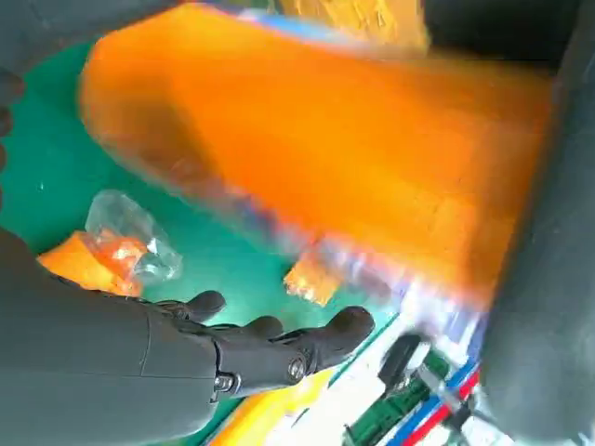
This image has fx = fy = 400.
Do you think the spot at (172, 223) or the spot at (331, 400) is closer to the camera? spot at (172, 223)
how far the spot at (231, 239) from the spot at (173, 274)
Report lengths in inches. 2.3
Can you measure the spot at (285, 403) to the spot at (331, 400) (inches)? 14.2
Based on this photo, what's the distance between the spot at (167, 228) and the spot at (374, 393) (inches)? 32.8
